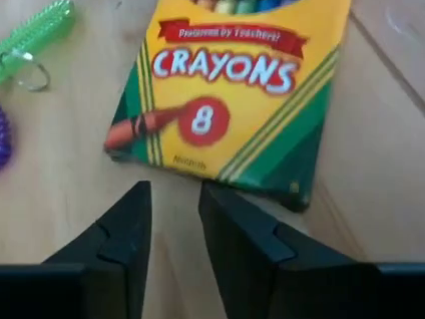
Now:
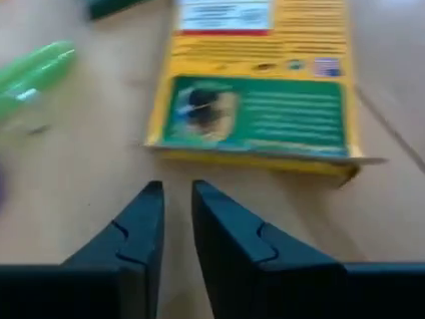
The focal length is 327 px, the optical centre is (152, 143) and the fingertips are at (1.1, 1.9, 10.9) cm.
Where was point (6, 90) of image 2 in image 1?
[15, 52]
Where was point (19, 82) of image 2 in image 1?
[27, 43]
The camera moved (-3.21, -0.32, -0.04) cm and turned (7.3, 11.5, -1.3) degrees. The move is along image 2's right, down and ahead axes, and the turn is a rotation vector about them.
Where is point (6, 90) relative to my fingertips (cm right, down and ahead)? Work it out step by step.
Match in image 1: (15, 52)
Lens distortion: small
With the camera's turn undone = (15, 52) rotated by (-7.3, -11.5, 1.3) degrees = (-63, 84)
Shift in x = -63 - 6 = -69 px
Pixels from centre = -63 - 152 = -215 px
Depth = (focal length * move right - pixels from centre * move ahead) / shift = (327 * (-3.21) - (-215) * (-0.04)) / (-69) = (-1049.67 - 8.6) / (-69) = -1058.27 / (-69) = 15.3 cm
Right of the camera = (x - centre x) * depth / focal length = (6 - 152) * 15.3 / 327 = -6.8 cm
Down from the camera = (y - centre y) * depth / focal length = (90 - 143) * 15.3 / 327 = -2.5 cm
Offset = (right, down, depth) - fingertips = (-6.8, -2.5, 15.3) - (1.1, 1.9, 10.9) = (-7.9, -4.4, 4.4) cm
Would closing now pinch that exact spot? no
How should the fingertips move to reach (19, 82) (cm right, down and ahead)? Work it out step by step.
Match in image 1: (27, 43)
Lens distortion: small
With the camera's turn undone = (27, 43) rotated by (-7.3, -11.5, 1.3) degrees = (-48, 76)
Shift in x = -48 - 19 = -67 px
Pixels from centre = -48 - 152 = -200 px
Depth = (focal length * move right - pixels from centre * move ahead) / shift = (327 * (-3.21) - (-200) * (-0.04)) / (-67) = (-1049.67 - 8) / (-67) = -1057.67 / (-67) = 15.8 cm
Right of the camera = (x - centre x) * depth / focal length = (19 - 152) * 15.8 / 327 = -6.4 cm
Down from the camera = (y - centre y) * depth / focal length = (82 - 143) * 15.8 / 327 = -2.9 cm
Offset = (right, down, depth) - fingertips = (-6.4, -2.9, 15.8) - (1.1, 1.9, 10.9) = (-7.5, -4.8, 4.9) cm
Would closing now pinch that exact spot? no
